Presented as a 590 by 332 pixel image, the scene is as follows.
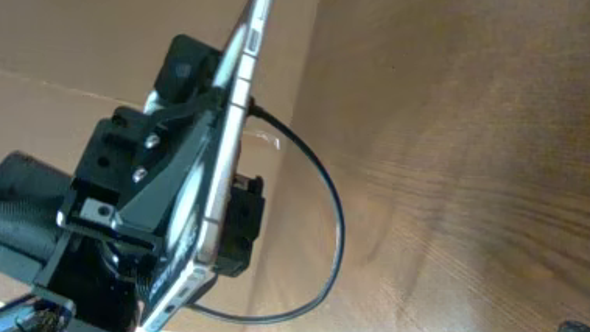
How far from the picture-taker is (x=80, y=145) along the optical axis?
907 mm

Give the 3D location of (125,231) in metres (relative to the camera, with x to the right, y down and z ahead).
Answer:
(-0.084, 0.033, 0.256)

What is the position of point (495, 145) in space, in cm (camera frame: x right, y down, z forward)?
(11.2, -1.1, 27.8)

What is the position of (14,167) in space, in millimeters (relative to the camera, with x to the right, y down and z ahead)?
(-176, 1, 322)

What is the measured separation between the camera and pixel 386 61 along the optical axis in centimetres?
49.2

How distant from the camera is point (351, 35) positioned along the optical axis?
0.66 metres

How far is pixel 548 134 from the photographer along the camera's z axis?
0.777 ft

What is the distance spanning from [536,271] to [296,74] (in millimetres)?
783

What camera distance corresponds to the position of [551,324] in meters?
0.21

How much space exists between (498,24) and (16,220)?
1.052 feet

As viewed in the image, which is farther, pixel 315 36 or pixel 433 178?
pixel 315 36

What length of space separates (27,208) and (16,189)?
0.044 feet

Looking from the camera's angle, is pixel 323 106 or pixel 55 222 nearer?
pixel 55 222

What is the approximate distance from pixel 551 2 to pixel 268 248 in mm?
687

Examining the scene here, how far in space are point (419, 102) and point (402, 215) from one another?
0.09 m

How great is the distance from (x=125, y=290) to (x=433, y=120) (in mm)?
245

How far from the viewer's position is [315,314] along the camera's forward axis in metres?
0.54

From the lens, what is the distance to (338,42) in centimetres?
70.8

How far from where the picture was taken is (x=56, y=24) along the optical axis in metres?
0.88

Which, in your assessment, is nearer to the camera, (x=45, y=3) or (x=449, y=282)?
(x=449, y=282)

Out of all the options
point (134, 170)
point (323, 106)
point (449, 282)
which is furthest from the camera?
point (323, 106)

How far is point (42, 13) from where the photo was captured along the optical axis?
87.7cm

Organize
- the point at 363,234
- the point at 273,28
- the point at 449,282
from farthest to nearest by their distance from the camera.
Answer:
1. the point at 273,28
2. the point at 363,234
3. the point at 449,282
